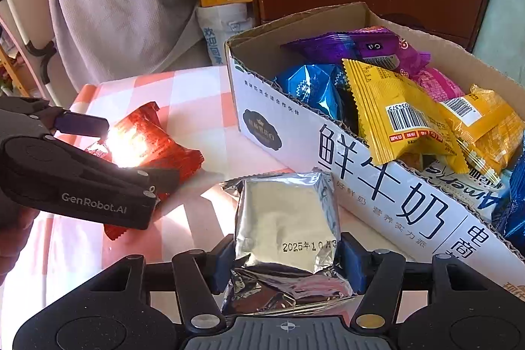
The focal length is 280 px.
If the photo were cut along a vertical line running between the long yellow packet at (400, 120) and the silver foil packet at (287, 216), which piece would hold the silver foil packet at (287, 216), the right or left one?
left
If the long yellow packet at (400, 120) must leave the photo by the nearest side, which way does it travel, left or right?
right
